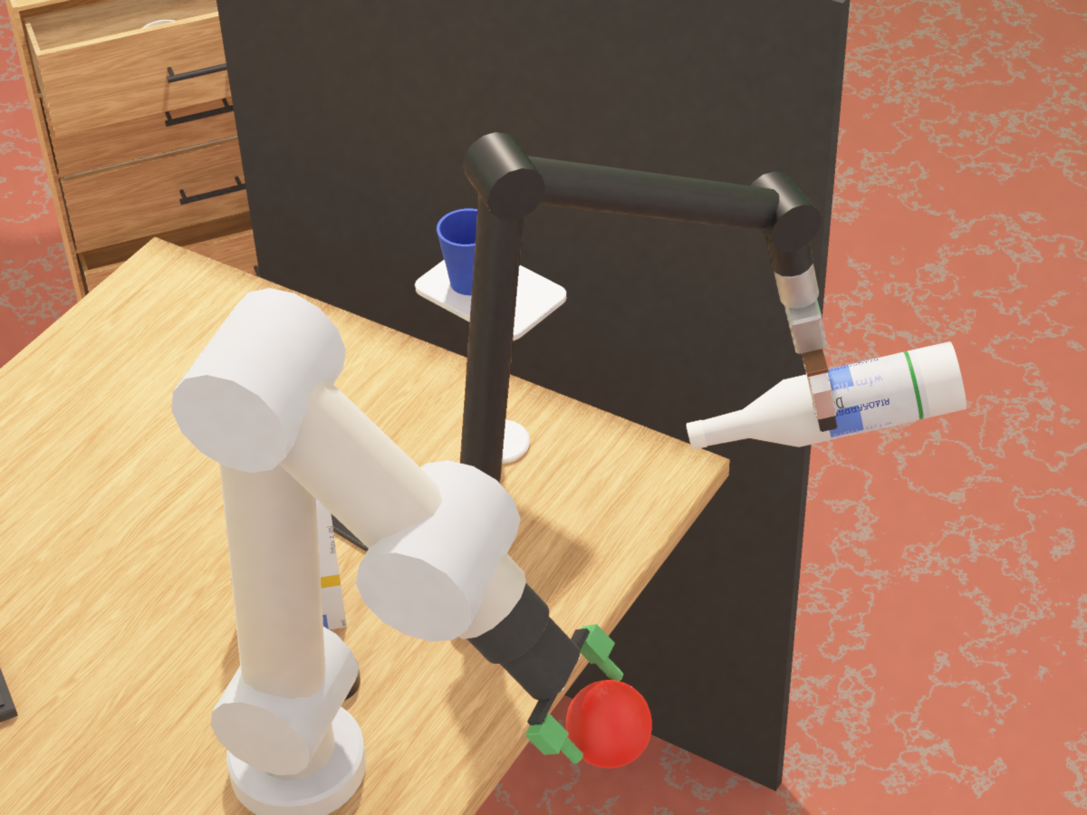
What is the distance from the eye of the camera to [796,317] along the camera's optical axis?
82.89 inches

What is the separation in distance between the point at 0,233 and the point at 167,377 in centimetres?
182.9

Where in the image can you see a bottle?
[854, 398]

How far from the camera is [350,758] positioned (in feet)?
6.74

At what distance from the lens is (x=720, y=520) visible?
110.49 inches

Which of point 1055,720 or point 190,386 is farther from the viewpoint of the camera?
point 1055,720

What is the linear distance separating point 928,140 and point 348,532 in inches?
94.59

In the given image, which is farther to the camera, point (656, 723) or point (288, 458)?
point (656, 723)

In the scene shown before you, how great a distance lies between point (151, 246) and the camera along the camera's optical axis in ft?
8.95

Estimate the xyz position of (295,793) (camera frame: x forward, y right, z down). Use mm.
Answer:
(2023, -247, 384)

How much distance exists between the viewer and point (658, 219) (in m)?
2.52

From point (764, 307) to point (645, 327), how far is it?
7.77 inches

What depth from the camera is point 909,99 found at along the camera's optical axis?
4476mm

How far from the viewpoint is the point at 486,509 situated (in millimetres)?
1734

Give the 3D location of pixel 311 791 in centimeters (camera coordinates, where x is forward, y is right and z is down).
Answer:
(202.4, -23.1, 38.3)

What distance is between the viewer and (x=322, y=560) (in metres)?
2.15

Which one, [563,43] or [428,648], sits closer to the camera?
[428,648]

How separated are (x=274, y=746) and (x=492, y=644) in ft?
1.06
